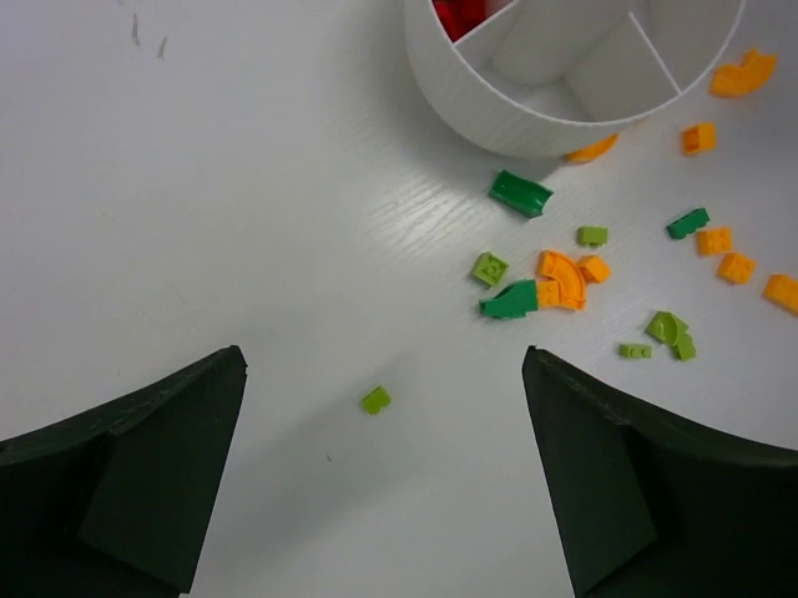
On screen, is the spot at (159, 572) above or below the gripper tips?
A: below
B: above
A
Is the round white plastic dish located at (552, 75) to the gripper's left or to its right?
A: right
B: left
A
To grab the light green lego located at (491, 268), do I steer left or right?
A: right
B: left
A
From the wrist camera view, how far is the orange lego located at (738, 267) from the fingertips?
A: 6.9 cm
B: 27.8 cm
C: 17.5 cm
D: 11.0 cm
B
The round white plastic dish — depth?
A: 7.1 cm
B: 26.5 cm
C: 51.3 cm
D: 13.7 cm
B
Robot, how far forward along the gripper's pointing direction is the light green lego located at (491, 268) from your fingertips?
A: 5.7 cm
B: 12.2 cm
B
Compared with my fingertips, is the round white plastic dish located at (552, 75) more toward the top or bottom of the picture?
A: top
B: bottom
A
